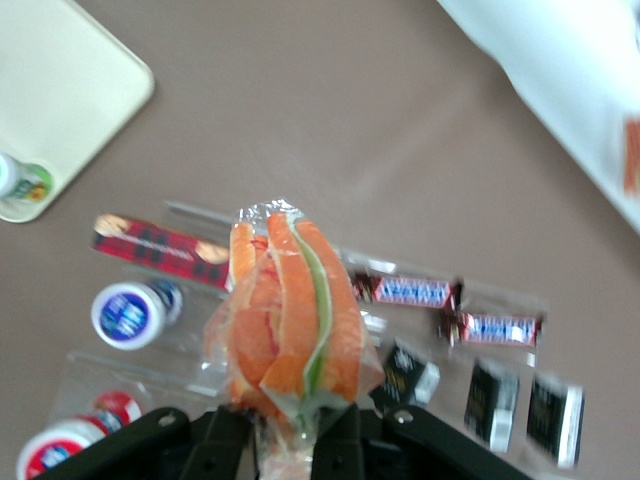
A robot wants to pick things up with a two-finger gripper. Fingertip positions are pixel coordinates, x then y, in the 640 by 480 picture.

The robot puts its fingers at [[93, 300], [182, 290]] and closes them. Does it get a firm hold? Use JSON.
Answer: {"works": true}

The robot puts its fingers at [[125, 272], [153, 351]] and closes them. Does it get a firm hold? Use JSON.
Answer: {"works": true}

